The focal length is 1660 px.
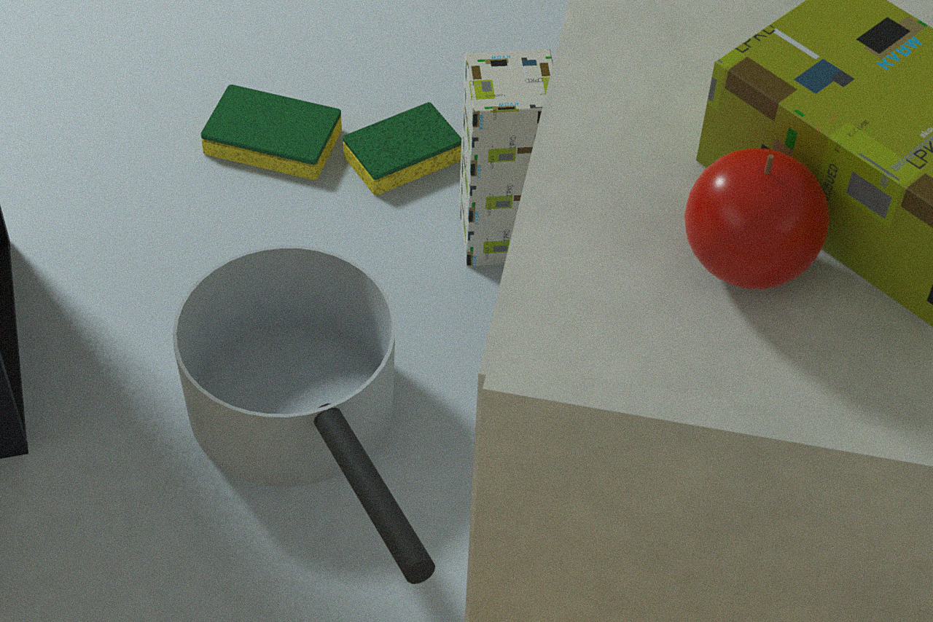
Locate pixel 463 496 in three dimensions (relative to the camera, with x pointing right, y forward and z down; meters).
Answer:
(-0.003, 1.291, 0.144)

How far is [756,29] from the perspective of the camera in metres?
0.894

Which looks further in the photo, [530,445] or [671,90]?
[671,90]

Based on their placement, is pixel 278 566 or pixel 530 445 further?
pixel 278 566

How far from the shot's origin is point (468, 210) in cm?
139.6

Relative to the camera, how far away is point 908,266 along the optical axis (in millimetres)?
753

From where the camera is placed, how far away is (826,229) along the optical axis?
0.750 meters

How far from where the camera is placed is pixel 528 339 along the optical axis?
75.2 centimetres

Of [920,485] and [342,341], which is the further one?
[342,341]

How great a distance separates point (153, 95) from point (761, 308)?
36.78 inches

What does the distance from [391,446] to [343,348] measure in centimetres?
10.5

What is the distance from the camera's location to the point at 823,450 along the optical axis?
28.32 inches

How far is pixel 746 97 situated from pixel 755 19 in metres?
0.141

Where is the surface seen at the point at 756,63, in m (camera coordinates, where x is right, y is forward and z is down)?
(0.135, 0.777, -0.116)

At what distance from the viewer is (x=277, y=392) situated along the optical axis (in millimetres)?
1345

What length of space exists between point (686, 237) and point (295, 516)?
0.569 metres

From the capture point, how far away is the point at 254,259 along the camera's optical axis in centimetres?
132.6

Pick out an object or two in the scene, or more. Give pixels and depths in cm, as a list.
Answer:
- box (498,145): 133.3 cm
- sponge (272,132): 150.6 cm
